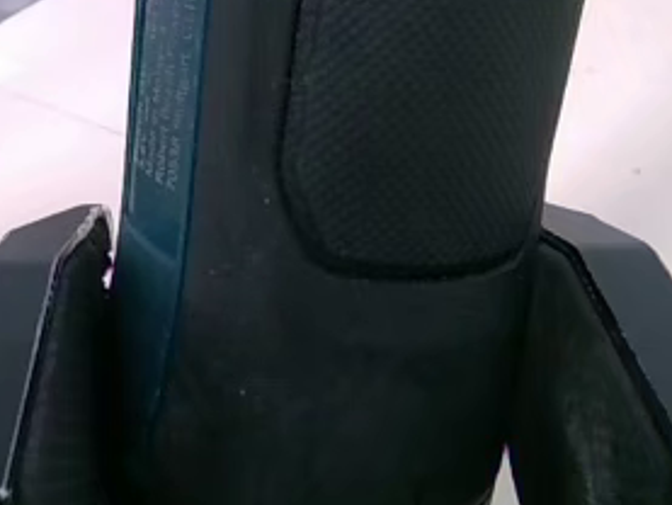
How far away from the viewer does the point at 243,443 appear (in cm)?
7.5

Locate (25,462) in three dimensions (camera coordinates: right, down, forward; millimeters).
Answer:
(-20, 13, 59)

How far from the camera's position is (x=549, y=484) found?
0.080m

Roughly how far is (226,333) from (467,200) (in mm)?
20

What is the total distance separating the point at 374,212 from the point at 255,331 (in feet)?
0.042

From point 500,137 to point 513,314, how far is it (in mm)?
16

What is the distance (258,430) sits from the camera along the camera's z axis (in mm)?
74

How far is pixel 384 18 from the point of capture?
6.5cm

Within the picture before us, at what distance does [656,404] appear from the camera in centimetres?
6.6

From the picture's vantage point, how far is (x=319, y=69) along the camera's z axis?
0.216 ft

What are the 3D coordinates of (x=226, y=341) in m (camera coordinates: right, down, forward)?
(-0.008, 0.007, 0.072)

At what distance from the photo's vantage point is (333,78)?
0.217ft

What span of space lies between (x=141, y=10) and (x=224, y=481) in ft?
0.124

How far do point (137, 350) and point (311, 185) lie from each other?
0.021 m

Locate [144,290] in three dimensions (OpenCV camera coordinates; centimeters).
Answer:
(-1.5, 0.3, 7.6)

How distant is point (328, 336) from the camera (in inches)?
2.84

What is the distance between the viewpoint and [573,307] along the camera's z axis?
7.6 cm
